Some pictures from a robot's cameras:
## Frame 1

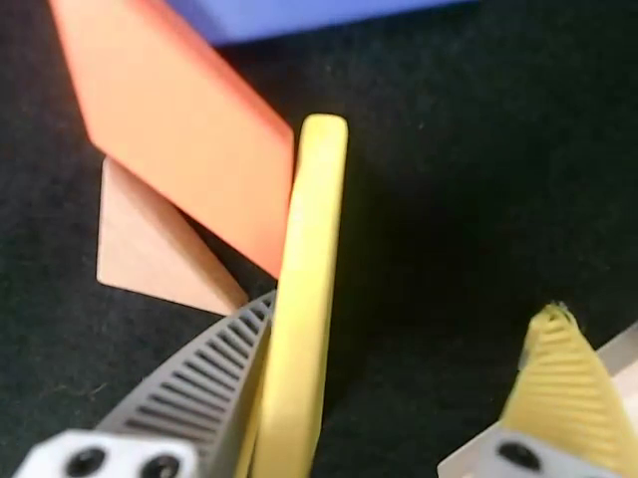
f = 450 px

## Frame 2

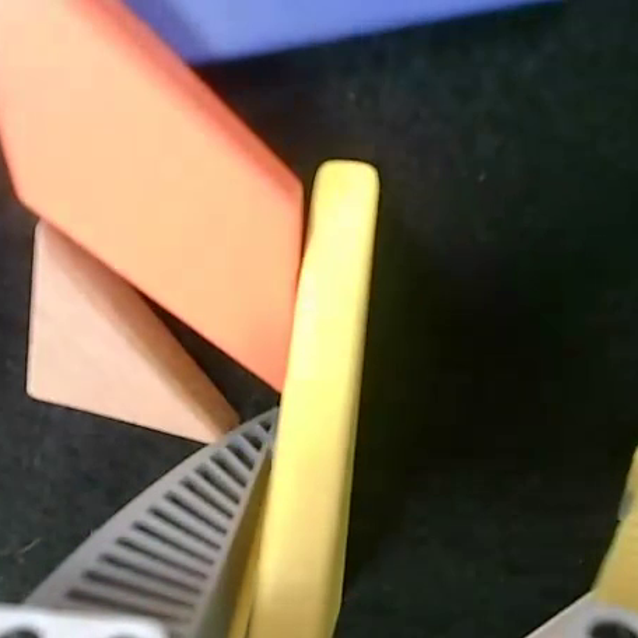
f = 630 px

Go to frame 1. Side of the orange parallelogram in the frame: left.
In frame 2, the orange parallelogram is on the left.
